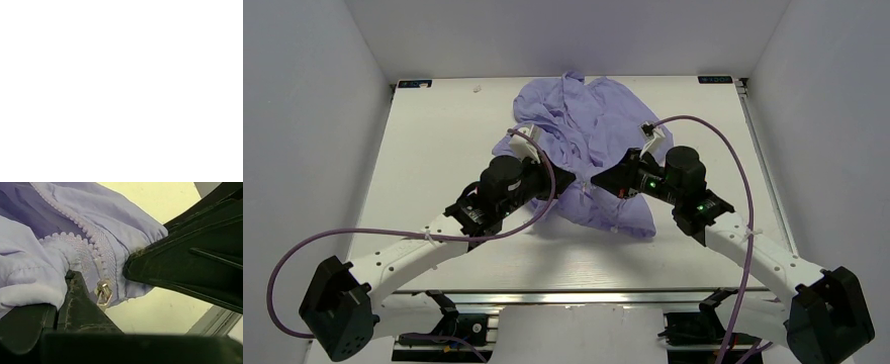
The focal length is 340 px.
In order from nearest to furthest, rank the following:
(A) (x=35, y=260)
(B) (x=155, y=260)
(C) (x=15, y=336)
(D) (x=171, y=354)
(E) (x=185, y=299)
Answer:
(D) (x=171, y=354)
(C) (x=15, y=336)
(A) (x=35, y=260)
(B) (x=155, y=260)
(E) (x=185, y=299)

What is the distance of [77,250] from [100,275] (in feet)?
0.056

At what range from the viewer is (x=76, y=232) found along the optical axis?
18.7cm

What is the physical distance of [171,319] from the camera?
526 mm

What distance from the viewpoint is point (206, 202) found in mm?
190

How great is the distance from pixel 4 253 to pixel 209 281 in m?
0.113

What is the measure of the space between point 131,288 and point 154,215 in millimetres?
387

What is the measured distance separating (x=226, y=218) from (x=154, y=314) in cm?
33.8

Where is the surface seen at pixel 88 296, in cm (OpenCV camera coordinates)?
(-1.1, 0.8, 11.0)

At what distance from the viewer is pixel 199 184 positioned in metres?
0.726

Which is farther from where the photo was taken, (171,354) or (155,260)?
(155,260)

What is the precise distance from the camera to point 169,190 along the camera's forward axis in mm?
606

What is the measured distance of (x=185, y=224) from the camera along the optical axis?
182mm

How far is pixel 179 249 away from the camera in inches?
7.08

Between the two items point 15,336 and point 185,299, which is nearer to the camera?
point 15,336

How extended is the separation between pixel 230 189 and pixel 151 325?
0.327 m

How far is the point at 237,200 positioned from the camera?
0.601ft

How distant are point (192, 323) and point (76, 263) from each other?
1.399 feet

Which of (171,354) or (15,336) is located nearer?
(171,354)

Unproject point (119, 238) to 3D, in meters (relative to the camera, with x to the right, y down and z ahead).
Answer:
(-0.001, -0.019, 0.180)

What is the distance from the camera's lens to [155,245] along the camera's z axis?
178 mm

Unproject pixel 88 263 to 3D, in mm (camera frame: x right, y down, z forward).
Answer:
(-17, -5, 167)

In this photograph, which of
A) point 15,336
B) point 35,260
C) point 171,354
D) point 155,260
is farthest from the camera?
point 155,260
